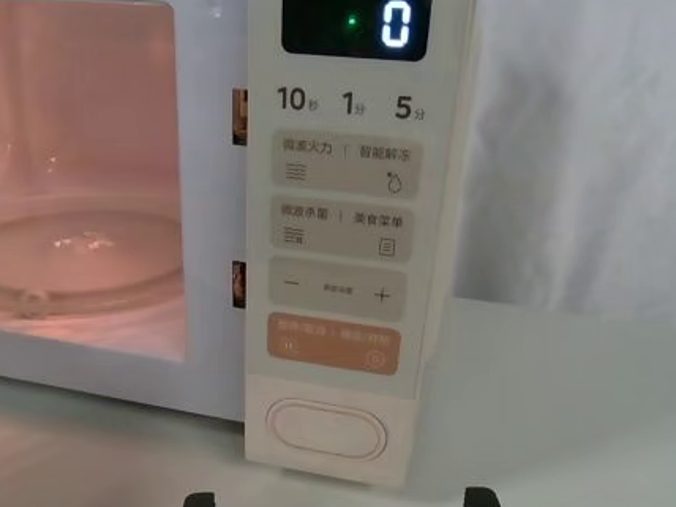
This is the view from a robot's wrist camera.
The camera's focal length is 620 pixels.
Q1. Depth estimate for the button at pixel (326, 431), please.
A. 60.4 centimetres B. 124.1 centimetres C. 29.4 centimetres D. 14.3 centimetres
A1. C

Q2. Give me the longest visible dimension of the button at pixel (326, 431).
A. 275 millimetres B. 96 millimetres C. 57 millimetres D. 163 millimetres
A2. C

